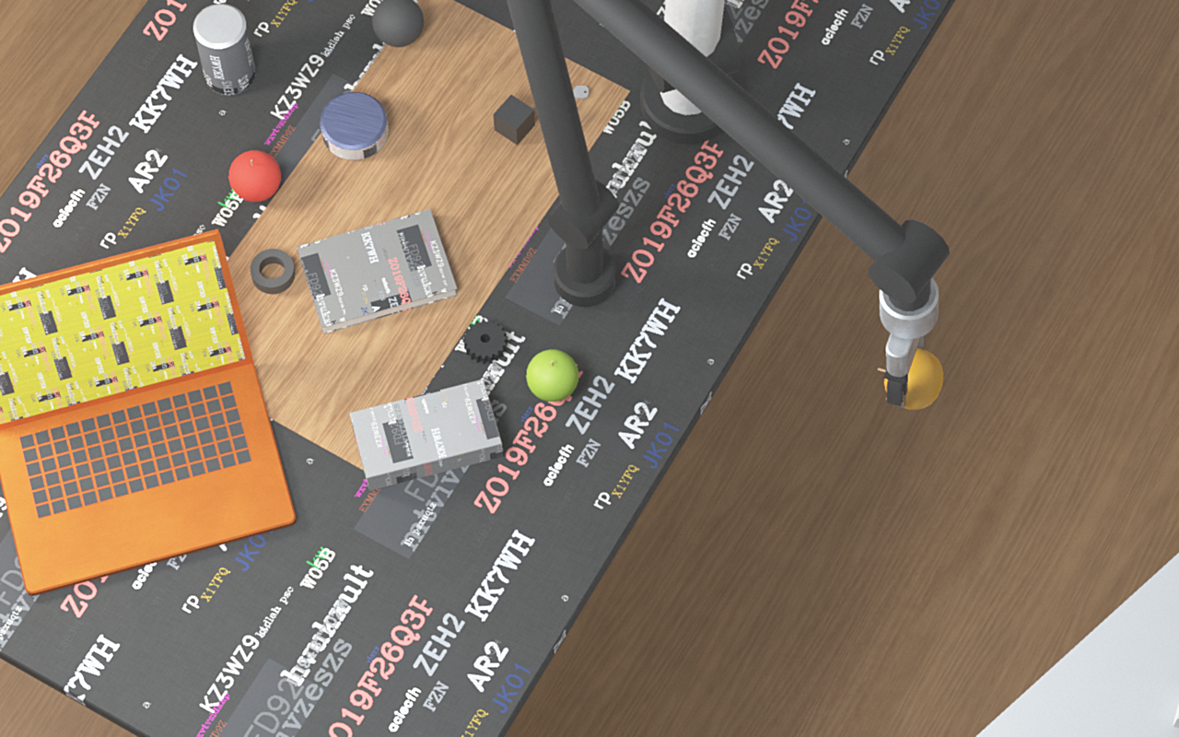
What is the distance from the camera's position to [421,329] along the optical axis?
366.9 cm

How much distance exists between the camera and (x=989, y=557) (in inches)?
171.96

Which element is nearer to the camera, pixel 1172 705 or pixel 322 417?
pixel 1172 705

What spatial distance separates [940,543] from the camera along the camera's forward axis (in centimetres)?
437.8

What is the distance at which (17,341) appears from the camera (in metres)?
3.53

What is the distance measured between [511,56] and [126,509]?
2.574ft

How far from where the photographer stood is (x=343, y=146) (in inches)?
147.38

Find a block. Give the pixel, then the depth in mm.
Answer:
[514,120], 3750 mm

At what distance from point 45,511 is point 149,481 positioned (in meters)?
0.13

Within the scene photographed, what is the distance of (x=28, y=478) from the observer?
357.3cm

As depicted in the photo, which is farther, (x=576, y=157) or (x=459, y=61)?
(x=459, y=61)

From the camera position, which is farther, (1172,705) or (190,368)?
(190,368)

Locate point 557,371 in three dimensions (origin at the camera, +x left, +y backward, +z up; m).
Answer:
(0.038, -3.580, -0.004)

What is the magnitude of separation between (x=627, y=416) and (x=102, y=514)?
25.36 inches

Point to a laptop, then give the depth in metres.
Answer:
(132, 415), 3.607 metres

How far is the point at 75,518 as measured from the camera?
11.648ft

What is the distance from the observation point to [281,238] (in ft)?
12.22

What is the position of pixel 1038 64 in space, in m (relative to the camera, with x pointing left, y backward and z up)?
(-0.717, -4.731, 0.485)

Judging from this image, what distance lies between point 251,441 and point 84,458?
0.20 meters
